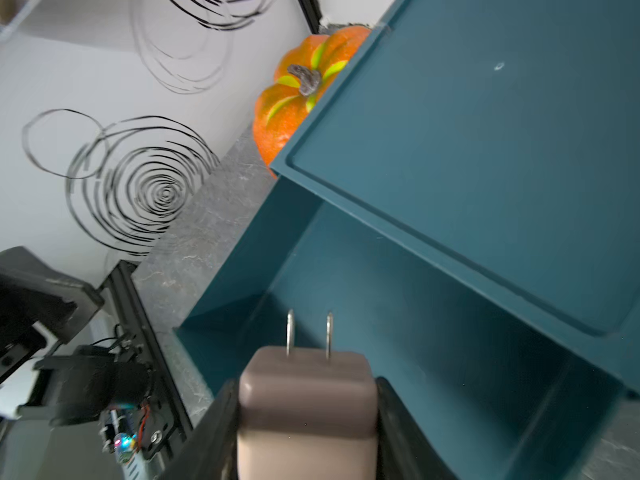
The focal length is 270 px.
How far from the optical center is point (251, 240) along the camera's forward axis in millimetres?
191

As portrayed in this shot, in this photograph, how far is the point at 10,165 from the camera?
42.8 cm

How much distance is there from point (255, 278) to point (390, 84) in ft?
0.503

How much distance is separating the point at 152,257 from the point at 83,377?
0.288 m

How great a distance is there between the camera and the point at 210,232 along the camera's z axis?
20.77 inches

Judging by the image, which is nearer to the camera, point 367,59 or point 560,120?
point 560,120

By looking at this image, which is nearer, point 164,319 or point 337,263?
point 337,263

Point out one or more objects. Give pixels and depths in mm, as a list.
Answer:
- pink plug [306, 398]: 75 mm

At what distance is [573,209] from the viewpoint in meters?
0.103

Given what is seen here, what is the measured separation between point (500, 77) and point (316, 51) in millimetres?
306

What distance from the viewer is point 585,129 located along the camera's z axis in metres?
0.112

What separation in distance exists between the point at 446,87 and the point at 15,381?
51.7 centimetres

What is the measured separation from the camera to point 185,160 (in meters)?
0.622

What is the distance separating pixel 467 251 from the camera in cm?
11.2

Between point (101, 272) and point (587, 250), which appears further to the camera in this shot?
point (101, 272)

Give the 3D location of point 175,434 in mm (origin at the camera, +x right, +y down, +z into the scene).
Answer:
(-213, 266, 383)

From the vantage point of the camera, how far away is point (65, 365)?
32.5 cm

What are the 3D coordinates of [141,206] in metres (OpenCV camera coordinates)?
(-0.419, -0.073, 0.602)
